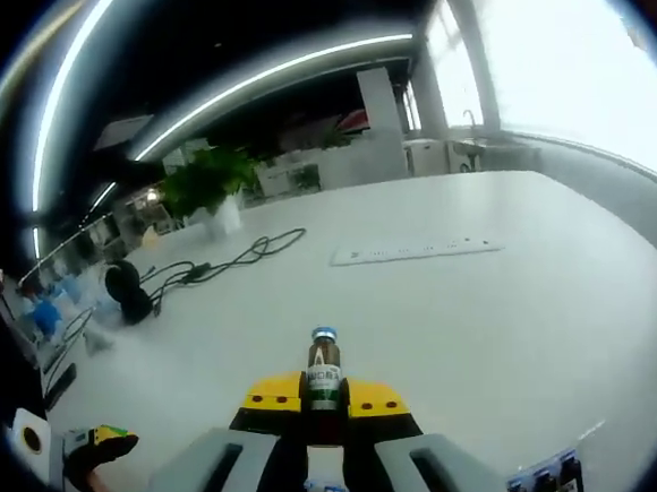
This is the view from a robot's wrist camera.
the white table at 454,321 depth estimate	0.225 m
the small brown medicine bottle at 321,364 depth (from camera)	0.104 m
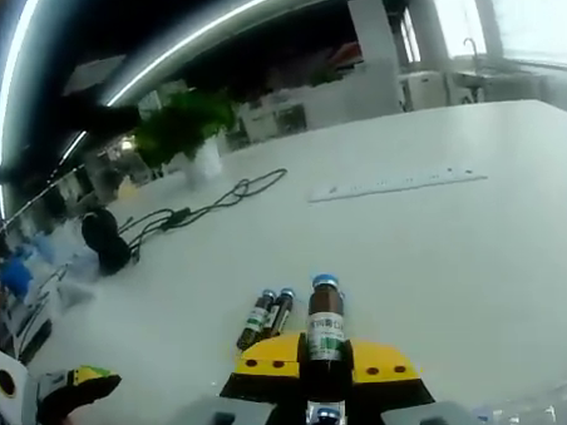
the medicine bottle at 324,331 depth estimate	0.104 m
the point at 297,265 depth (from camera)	0.308 m
